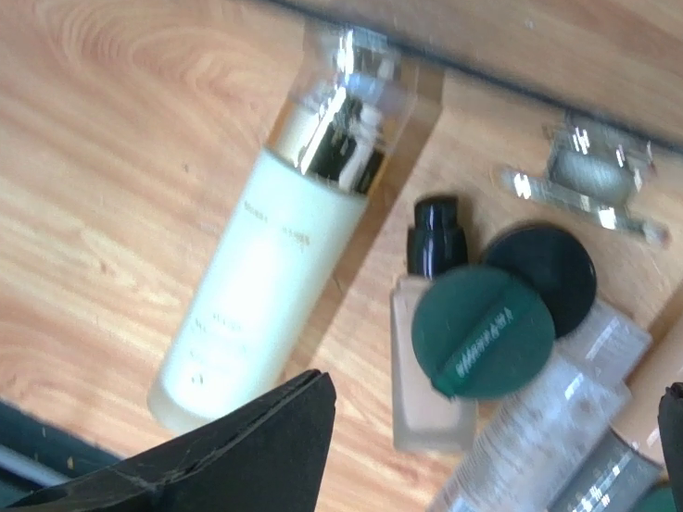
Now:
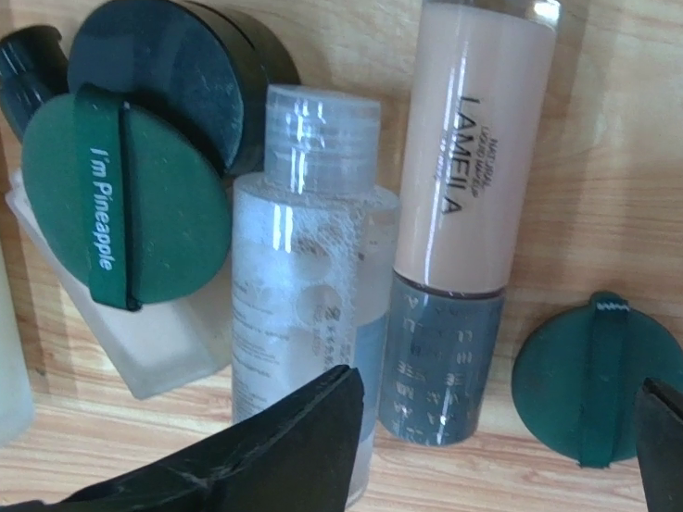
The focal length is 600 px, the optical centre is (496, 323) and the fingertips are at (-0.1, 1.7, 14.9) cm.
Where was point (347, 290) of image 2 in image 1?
[594, 438]
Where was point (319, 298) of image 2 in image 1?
[578, 437]
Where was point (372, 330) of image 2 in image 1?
[585, 460]
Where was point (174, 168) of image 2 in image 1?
[538, 333]
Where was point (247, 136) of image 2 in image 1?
[573, 323]
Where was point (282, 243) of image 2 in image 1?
[571, 397]
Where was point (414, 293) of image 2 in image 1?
[623, 448]
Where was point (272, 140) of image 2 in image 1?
[587, 329]
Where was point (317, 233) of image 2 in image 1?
[596, 401]
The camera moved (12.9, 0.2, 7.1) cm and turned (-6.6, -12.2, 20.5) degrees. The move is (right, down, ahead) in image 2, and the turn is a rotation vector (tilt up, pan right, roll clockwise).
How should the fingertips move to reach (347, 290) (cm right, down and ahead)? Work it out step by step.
In image 1: (594, 438)
Lens distortion: small
Corrected for the turn = (594, 438) rotated by (6.6, 12.2, -20.5) degrees = (752, 307)
Parallax in x = 752 - 347 = 405 px
Pixels from centre = 752 - 496 = 256 px
Depth = (focal length × move right - pixels from centre × move ahead) / parallax = (600 × 12.9 - 256 × 7.1) / 405 = (7740 - 1817.6) / 405 = 5922.4 / 405 = 14.6 cm
Right of the camera = (x - centre x) × depth / focal length = (347 - 496) × 14.6 / 600 = -3.6 cm
Down from the camera = (y - centre y) × depth / focal length = (290 - 323) × 14.6 / 600 = -0.8 cm
From the fingertips = (right, down, depth) - fingertips = (-3.6, -0.8, 14.6) - (-0.1, 1.7, 14.9) = (-3.5, -2.5, -0.3) cm
Would the fingertips close on that exact spot? no
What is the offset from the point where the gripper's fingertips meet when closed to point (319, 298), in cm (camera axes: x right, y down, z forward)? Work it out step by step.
In image 1: (578, 437)
Lens distortion: small
Corrected for the turn = (578, 437) rotated by (6.6, 12.2, -20.5) degrees = (734, 312)
Parallax in x = 734 - 319 = 415 px
Pixels from centre = 734 - 496 = 238 px
Depth = (focal length × move right - pixels from centre × move ahead) / parallax = (600 × 12.9 - 238 × 7.1) / 415 = (7740 - 1689.8) / 415 = 6050.2 / 415 = 14.6 cm
Right of the camera = (x - centre x) × depth / focal length = (319 - 496) × 14.6 / 600 = -4.3 cm
Down from the camera = (y - centre y) × depth / focal length = (298 - 323) × 14.6 / 600 = -0.6 cm
From the fingertips = (right, down, depth) - fingertips = (-4.3, -0.6, 14.6) - (-0.1, 1.7, 14.9) = (-4.2, -2.3, -0.3) cm
Would the fingertips close on that exact spot? no
